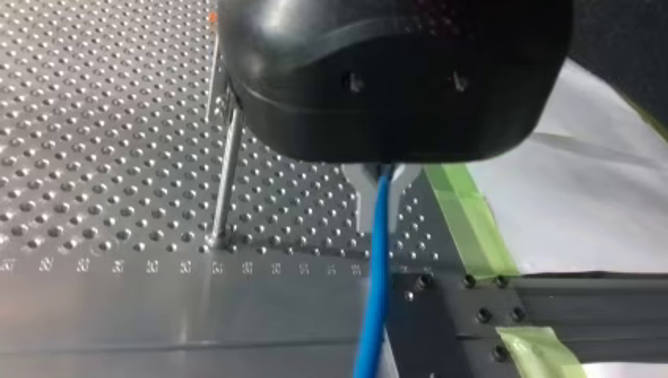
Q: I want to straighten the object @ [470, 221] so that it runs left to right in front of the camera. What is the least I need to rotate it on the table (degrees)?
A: 80 deg
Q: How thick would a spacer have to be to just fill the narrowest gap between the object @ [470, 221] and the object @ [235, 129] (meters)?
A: 0.191 m
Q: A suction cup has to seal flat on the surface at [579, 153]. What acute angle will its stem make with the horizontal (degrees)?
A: 89 deg
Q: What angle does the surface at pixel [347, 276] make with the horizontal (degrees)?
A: 0 deg
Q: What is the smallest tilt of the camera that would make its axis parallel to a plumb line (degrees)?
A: 48 deg
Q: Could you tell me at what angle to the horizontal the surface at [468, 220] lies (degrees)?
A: 0 deg
